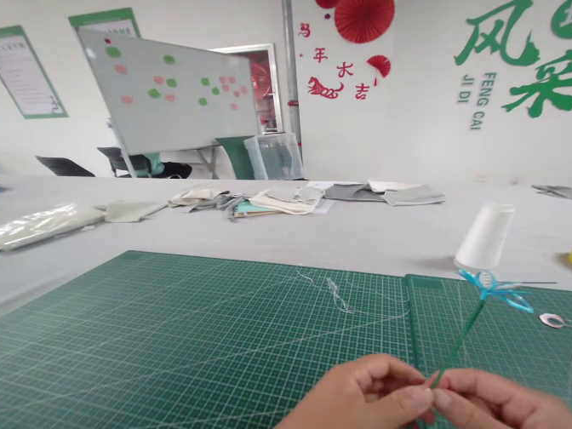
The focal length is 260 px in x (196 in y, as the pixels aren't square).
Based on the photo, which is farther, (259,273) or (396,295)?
(259,273)

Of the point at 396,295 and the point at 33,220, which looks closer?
the point at 396,295

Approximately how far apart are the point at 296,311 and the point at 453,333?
0.719 feet

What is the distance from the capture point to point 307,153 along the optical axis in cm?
289.1

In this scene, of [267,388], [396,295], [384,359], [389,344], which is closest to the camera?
[384,359]

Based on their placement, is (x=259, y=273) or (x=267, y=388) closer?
(x=267, y=388)

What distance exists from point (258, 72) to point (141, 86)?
1.460 m

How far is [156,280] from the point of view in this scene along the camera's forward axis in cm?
52.9

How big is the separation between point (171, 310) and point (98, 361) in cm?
10.8

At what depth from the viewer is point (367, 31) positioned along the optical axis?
204.3 centimetres

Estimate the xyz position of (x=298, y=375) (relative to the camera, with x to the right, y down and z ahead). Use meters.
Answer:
(0.016, 0.242, 0.299)

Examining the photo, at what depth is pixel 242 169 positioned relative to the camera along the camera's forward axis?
8.945 feet

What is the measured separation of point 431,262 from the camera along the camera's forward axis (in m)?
0.498

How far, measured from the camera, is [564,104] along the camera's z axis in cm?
219.3

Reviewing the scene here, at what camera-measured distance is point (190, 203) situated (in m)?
0.980

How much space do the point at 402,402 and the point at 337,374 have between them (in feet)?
0.162

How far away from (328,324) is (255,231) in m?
0.400

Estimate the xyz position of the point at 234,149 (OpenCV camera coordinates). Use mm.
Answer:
(-485, -824, 2615)

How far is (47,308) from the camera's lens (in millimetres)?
492

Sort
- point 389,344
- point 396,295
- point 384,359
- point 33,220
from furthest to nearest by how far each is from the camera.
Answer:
1. point 33,220
2. point 396,295
3. point 389,344
4. point 384,359

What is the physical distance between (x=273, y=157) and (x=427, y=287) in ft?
8.749

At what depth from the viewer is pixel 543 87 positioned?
7.192ft

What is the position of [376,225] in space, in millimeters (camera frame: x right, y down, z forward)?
(244, 39, 679)
